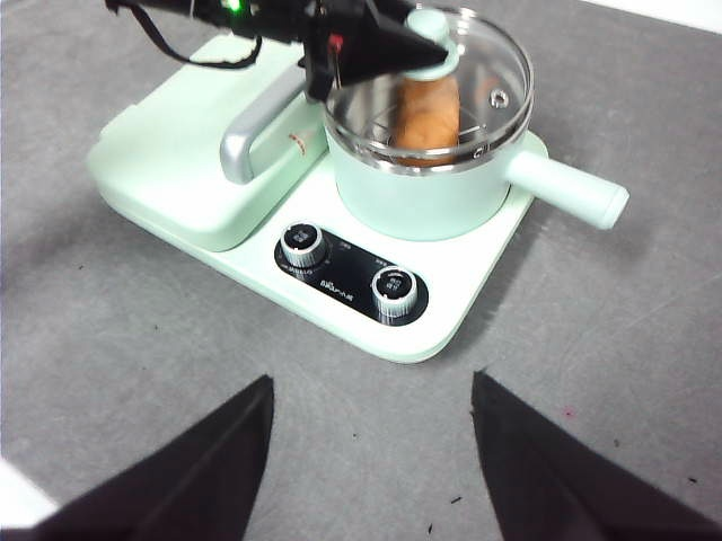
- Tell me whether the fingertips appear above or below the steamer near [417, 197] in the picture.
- below
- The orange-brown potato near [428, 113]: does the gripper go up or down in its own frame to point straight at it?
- up
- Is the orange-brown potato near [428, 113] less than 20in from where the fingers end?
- yes
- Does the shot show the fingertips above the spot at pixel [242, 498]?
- yes
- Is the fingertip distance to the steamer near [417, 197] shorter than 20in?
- yes
